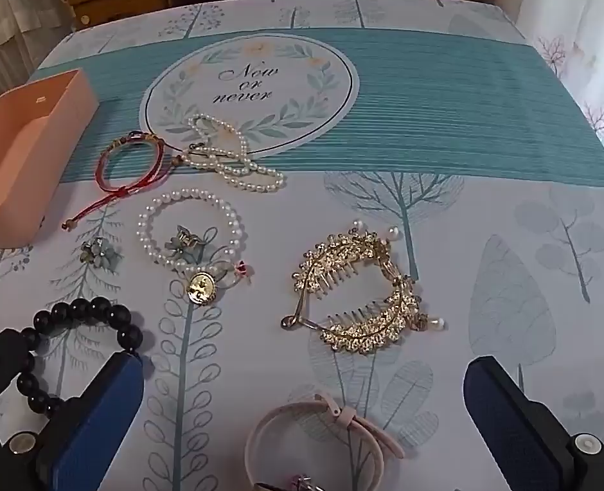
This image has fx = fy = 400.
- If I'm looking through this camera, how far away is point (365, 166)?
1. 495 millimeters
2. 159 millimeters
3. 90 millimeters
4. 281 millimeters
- 4. 281 millimeters
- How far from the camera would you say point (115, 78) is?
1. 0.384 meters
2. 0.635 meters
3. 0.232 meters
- 1. 0.384 meters
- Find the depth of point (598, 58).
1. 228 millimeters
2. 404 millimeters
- 2. 404 millimeters
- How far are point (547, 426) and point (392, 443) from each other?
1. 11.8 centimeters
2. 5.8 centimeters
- 1. 11.8 centimeters
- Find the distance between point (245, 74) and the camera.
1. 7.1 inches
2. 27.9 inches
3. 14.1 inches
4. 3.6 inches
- 3. 14.1 inches
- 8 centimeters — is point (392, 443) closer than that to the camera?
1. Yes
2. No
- 2. No
